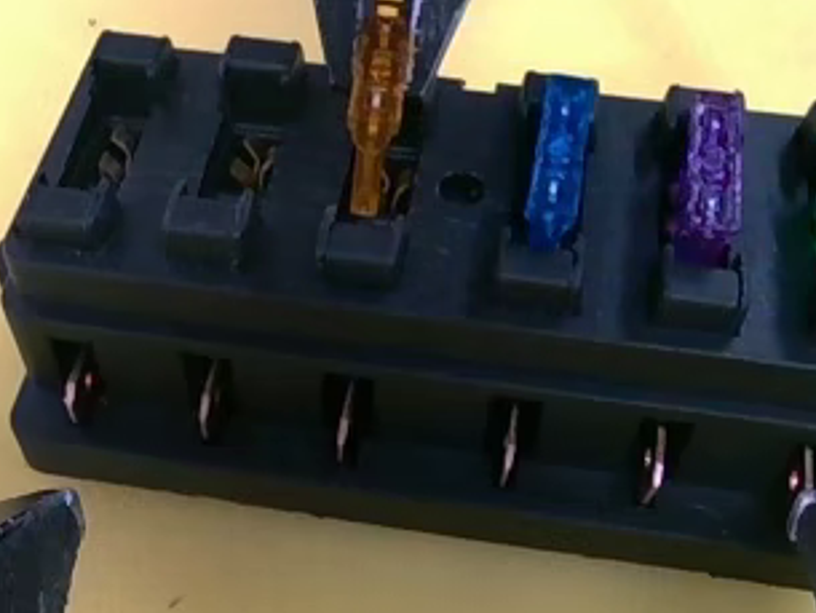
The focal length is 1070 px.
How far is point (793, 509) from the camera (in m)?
0.11
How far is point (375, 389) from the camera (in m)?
0.11
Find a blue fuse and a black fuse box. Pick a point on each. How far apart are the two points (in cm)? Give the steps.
Blue fuse: pixel (571, 97), depth ≈ 11.3 cm
Black fuse box: pixel (234, 338), depth ≈ 11.2 cm
Gap across the image ≈ 4.4 cm
Depth gap = 11.3 − 11.2 = 0.1 cm
Straight-line distance = √(gap across the image² + depth gap²) = √(4.4² + 0.1²) = 4.4 cm
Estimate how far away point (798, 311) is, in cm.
10.7
